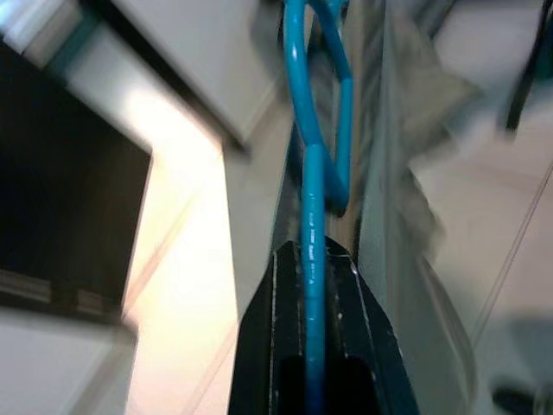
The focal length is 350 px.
[INFO] true distance point (288, 27) to point (503, 200) (centimetres): 95.5
[INFO] point (503, 200) z distance from camera (centimetres): 86.1
[INFO] measured depth of point (397, 365) (centimetres): 6.3
[INFO] camera depth of point (341, 284) (centimetres): 7.6
[INFO] point (314, 172) z distance from camera (centimetres): 8.5
[INFO] point (288, 27) depth (centimetres): 8.5
